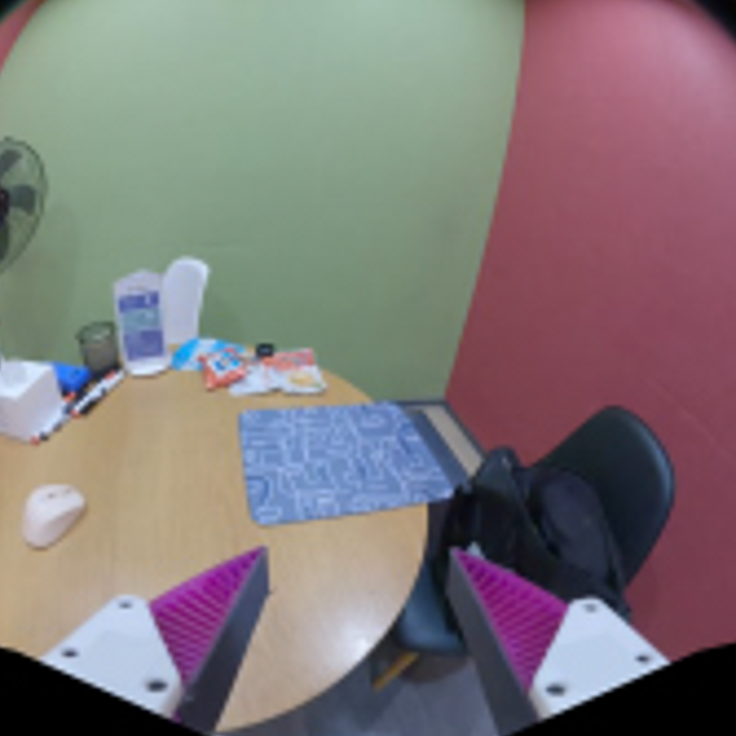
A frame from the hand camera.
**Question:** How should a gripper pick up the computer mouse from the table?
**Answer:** Grip it gently by its two sides and lift it straight up without pressing the buttons.

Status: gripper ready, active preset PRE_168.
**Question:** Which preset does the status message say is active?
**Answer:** PRE_168

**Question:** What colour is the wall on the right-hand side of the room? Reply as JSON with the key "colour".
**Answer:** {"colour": "red"}

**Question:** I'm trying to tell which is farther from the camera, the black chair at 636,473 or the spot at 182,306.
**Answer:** spot at 182,306

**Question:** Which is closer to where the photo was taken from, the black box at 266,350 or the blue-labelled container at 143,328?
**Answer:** blue-labelled container

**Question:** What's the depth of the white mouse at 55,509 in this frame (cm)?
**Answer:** 34.0

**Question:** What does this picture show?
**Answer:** A two-fingered gripper faces a rounded wooden table holding a patterned mat, a mouse, pens, snack packets and other small items, with a bag on a dark chair beside it.

